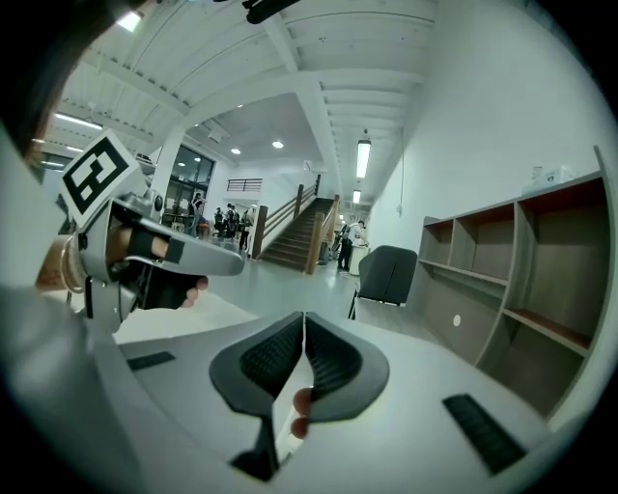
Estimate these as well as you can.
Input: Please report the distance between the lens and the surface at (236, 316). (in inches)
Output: 47.9
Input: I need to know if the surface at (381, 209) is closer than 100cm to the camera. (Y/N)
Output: N.
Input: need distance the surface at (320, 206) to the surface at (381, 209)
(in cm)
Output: 282.0
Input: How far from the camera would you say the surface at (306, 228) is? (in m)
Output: 4.377
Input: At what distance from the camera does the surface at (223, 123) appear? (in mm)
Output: 3879
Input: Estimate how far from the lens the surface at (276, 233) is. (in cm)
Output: 402.3
